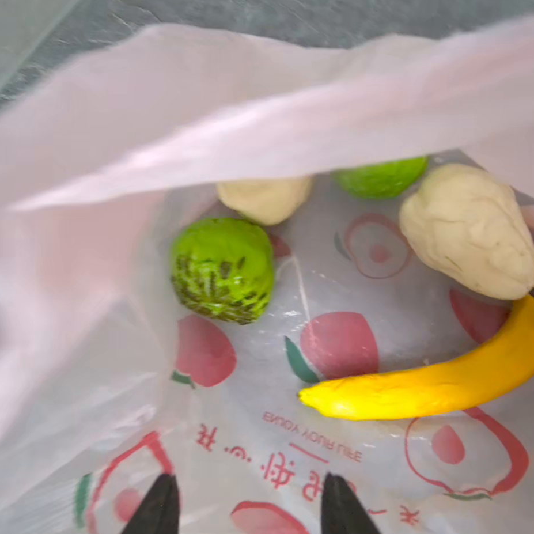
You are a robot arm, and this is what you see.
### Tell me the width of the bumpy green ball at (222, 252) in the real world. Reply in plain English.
6.5 centimetres, roughly.

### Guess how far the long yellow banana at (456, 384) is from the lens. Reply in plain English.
That's 23.3 centimetres.

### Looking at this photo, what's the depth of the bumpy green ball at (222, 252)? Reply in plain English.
Roughly 23.7 centimetres from the viewpoint.

